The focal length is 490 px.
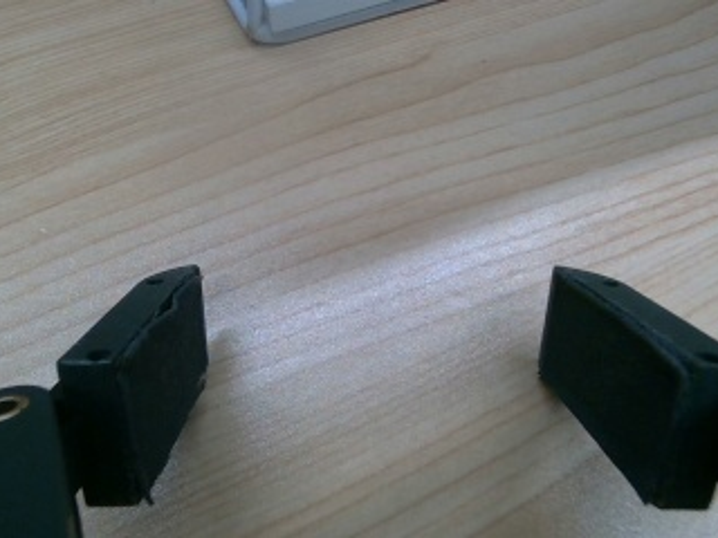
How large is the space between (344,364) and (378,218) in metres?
0.039

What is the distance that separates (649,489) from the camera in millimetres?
70

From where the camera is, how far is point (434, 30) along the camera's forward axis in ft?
0.535

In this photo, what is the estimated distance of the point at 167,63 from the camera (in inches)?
5.90

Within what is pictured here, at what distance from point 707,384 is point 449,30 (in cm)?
13.8

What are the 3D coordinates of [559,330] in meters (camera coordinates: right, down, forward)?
(0.035, 0.011, 0.088)

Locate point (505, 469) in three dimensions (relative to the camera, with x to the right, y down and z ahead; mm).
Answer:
(29, 40, 98)

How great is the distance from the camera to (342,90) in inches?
5.79

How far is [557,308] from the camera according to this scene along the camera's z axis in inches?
3.46

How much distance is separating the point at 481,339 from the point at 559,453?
27mm

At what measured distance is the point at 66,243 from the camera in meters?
0.116

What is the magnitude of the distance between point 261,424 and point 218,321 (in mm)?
26

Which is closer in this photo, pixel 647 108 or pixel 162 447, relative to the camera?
pixel 162 447

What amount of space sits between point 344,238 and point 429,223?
0.022 metres

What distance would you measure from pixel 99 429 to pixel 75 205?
0.268ft

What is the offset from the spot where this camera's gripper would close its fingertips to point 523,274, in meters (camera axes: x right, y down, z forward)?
(0.038, -0.006, 0.005)

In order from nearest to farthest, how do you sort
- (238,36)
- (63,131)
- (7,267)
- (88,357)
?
1. (88,357)
2. (7,267)
3. (63,131)
4. (238,36)

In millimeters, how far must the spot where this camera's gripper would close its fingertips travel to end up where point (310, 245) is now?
20

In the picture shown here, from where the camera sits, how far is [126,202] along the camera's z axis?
0.123 m

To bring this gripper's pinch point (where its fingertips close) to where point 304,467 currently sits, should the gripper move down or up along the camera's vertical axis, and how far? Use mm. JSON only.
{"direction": "down", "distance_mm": 32}

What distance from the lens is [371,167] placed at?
0.133m

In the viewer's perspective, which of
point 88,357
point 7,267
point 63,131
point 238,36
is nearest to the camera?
point 88,357

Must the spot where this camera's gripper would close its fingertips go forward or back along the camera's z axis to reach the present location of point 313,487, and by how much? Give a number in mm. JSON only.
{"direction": "back", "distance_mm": 20}

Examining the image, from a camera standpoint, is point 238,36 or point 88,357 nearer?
point 88,357

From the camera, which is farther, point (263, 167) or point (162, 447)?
point (263, 167)

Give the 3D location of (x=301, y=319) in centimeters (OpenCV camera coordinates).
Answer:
(-1.3, 1.1, 11.0)

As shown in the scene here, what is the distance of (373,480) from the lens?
95 millimetres
